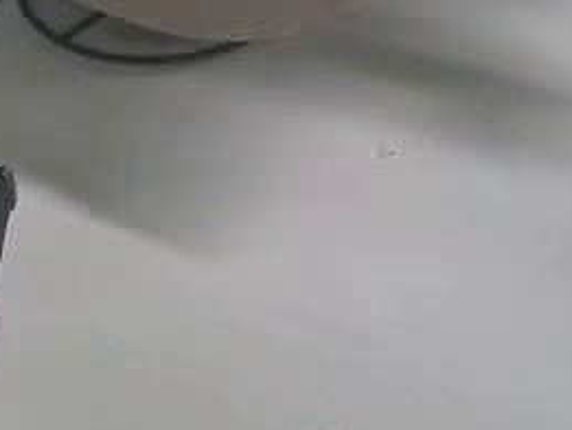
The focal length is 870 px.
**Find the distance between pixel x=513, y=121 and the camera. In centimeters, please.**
~32.1 centimeters

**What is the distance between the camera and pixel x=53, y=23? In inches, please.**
~13.5 inches

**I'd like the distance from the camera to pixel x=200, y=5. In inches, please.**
~9.5 inches

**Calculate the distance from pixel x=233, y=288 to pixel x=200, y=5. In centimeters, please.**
~8.8 centimeters

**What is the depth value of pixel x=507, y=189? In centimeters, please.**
~30.1 centimeters

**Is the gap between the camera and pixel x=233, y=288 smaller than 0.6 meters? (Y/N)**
Y

